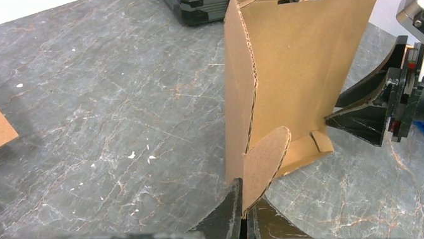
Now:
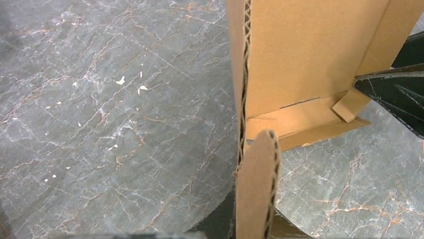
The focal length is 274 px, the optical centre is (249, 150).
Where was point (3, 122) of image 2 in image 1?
[34, 210]
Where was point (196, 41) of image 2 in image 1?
[188, 112]
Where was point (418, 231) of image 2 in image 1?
[415, 229]
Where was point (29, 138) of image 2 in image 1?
[59, 219]
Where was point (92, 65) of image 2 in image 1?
[105, 147]
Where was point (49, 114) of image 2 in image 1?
[74, 194]
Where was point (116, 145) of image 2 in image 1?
[137, 210]
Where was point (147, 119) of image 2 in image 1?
[160, 182]
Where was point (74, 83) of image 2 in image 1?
[92, 165]
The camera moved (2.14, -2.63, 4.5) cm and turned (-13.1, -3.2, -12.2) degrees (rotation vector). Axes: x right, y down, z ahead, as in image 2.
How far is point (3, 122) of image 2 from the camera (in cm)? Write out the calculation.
Same point in image 1: (34, 210)
Lens distortion: small
With the camera's turn undone = (34, 210) rotated by (13.1, 3.2, 12.2) degrees = (58, 103)
Disparity in x = 58 - 3 = 55 px
Pixels from centre = 58 - 249 = -191 px
Depth = (focal length * move right - pixels from centre * move ahead) / disparity = (274 * 2.14 - (-191) * 4.5) / 55 = (586.36 - (-859.5)) / 55 = 1445.86 / 55 = 26.3 cm
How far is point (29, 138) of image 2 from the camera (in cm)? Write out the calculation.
Same point in image 1: (59, 219)
Lens distortion: small
With the camera's turn undone = (59, 219) rotated by (13.1, 3.2, 12.2) degrees = (80, 116)
Disparity in x = 80 - 29 = 51 px
Pixels from centre = 80 - 249 = -169 px
Depth = (focal length * move right - pixels from centre * move ahead) / disparity = (274 * 2.14 - (-169) * 4.5) / 51 = (586.36 - (-760.5)) / 51 = 1346.86 / 51 = 26.4 cm
